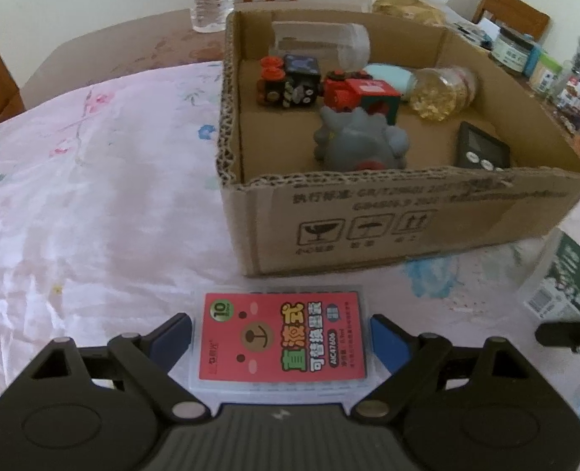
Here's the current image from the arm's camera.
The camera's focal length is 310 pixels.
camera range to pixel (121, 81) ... 28.0 cm
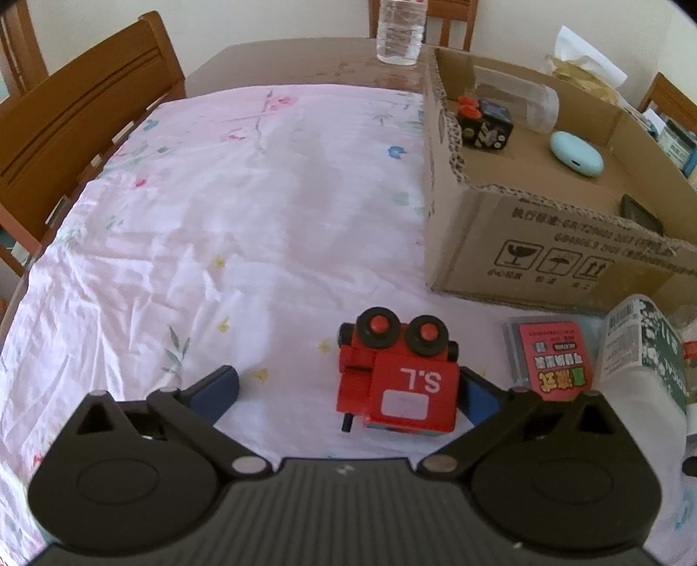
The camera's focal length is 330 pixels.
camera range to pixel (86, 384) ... 13.7 cm
